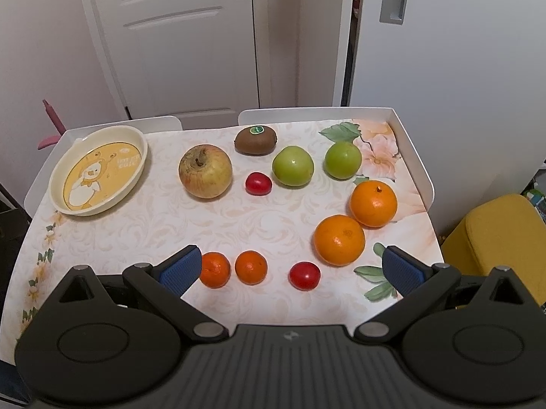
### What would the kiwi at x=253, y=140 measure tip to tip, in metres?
Probably 0.065 metres.

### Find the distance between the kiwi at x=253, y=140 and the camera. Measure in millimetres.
The depth is 416 millimetres.

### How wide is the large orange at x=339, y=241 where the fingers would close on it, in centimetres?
Roughly 5.5 centimetres.

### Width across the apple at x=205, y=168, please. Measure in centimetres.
7.1 centimetres wide.

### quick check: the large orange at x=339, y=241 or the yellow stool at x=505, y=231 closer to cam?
The large orange.

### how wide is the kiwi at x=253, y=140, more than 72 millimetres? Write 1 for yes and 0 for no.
0

